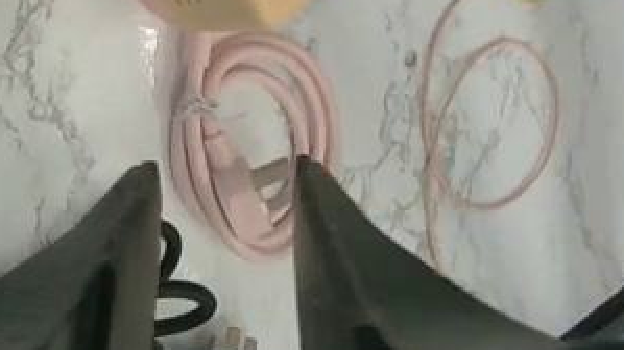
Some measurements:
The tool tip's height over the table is 18.9 centimetres.
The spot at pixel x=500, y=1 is 0.0 centimetres above the table.
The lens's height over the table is 30.7 centimetres.
